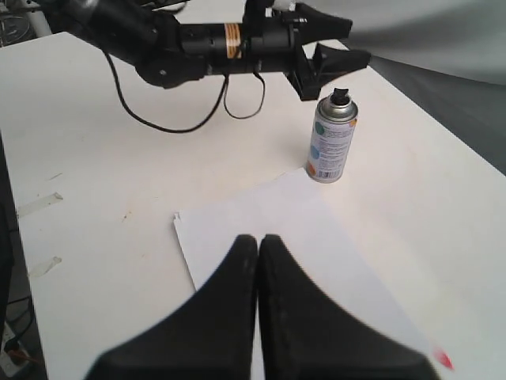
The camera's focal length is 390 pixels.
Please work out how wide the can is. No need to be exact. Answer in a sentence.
A gripper closing on the can needs an opening of about 6 centimeters.
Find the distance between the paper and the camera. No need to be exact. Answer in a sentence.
Looking through the camera, the paper is about 60 centimeters away.
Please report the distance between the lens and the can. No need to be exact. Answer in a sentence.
Seen from the camera, the can lies at a depth of 54 centimeters.
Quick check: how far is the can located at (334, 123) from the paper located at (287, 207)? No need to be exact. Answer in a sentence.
As the crow flies, the can located at (334, 123) to the paper located at (287, 207) is 15 centimeters.
